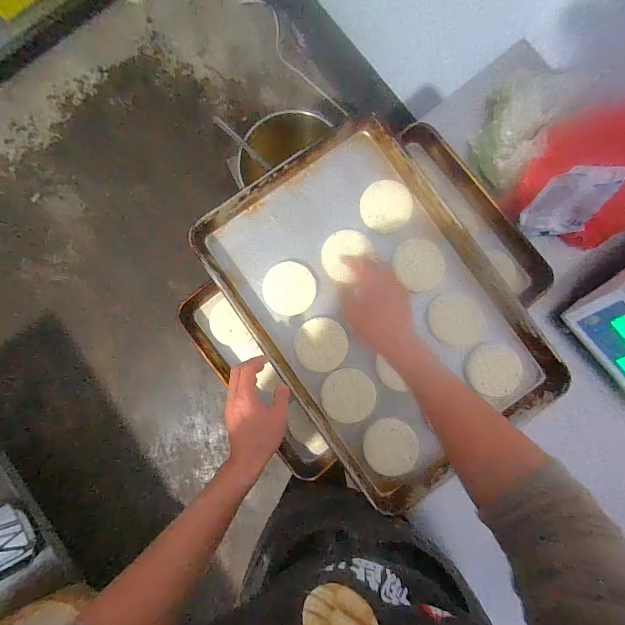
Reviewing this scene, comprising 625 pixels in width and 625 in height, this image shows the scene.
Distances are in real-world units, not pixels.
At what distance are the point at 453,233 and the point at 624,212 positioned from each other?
1.128 ft

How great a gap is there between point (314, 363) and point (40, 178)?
67.92 inches

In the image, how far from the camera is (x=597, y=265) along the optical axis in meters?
0.689

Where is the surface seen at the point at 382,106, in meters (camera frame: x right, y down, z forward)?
(0.295, -0.868, 1.422)

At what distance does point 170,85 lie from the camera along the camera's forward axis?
1.539m

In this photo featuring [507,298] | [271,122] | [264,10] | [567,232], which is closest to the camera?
[507,298]

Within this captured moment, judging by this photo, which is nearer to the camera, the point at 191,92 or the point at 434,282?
the point at 434,282

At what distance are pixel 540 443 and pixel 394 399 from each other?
16.72 inches

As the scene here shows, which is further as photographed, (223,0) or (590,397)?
(223,0)

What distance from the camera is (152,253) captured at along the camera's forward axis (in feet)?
5.875

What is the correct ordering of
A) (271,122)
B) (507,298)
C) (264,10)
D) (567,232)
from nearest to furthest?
1. (507,298)
2. (567,232)
3. (271,122)
4. (264,10)

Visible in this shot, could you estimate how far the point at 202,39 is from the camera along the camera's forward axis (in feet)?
5.321

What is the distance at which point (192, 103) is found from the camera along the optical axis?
1.582m

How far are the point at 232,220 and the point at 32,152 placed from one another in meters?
1.546

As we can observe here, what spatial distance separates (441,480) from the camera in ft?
1.841

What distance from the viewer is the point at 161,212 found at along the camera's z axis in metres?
1.755

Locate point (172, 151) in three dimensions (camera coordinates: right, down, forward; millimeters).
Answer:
(-694, -797, 1664)

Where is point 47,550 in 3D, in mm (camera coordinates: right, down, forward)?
(-930, 836, 1184)

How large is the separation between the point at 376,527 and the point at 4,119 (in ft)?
6.853

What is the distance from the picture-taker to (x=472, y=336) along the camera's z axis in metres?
0.600

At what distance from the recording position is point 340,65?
4.806 feet

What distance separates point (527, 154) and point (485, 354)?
0.362 metres

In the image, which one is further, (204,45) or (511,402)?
(204,45)
